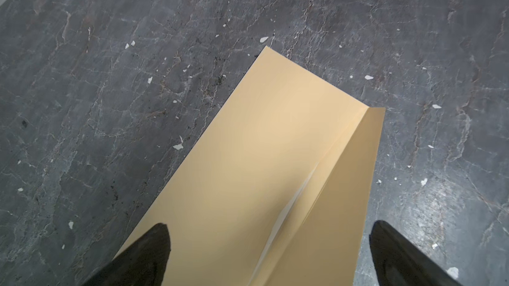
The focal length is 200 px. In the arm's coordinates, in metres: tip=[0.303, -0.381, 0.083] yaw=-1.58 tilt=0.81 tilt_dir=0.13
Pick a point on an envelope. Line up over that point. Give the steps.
Envelope: pixel (261, 204)
Spot straight below the gripper: (281, 221)
Gap right in the image ≈ -0.015 m
Gap up in the image ≈ 0.012 m
Image right, in the arm's axes = (cos(yaw), sin(yaw)) = (cos(-1.58), sin(-1.58)) = (-0.009, -1.000)
Image up, in the arm's axes = (-sin(yaw), cos(yaw)) = (1.000, -0.009)
Move = gap right * image right + gap up * image up = -0.015 * (-0.009, -1.000) + 0.012 * (1.000, -0.009) = (0.012, 0.015) m
New position = tip + move = (0.303, -0.381) + (0.012, 0.015) = (0.315, -0.366) m
Length of the move = sqrt(0.012^2 + 0.015^2) = 0.019 m
Lined up before the move (within 0.02 m)? 0.019 < 0.02, so yes
